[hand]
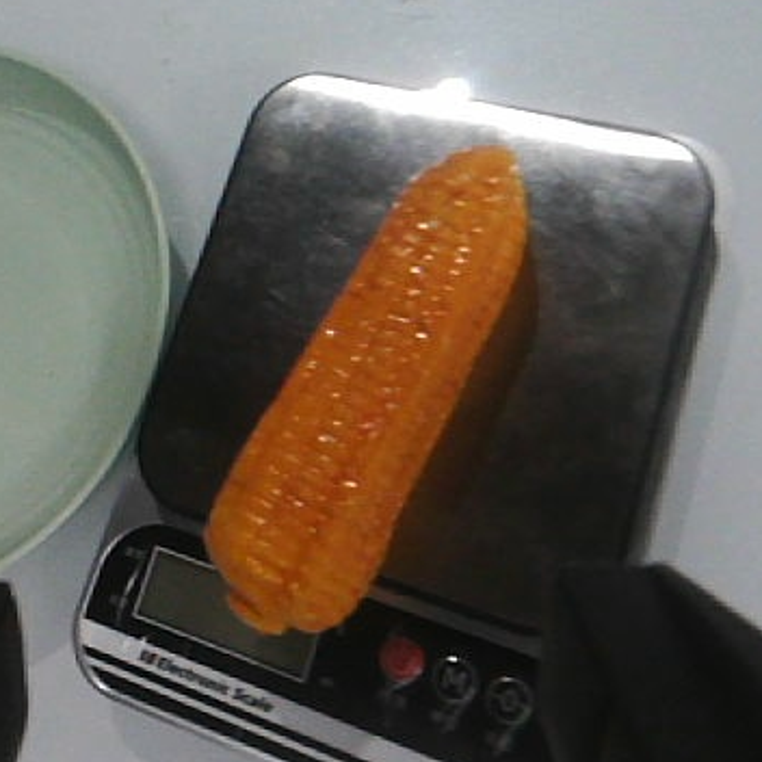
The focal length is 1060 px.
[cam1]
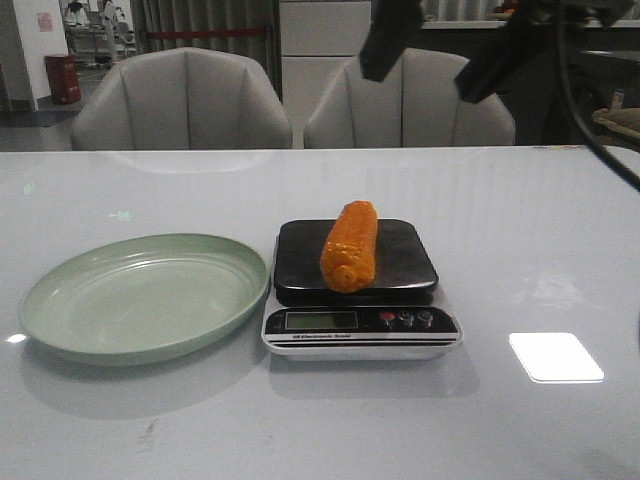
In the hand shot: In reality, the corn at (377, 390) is 1.6 inches wide.
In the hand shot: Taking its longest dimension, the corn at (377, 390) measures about 5.3 inches.
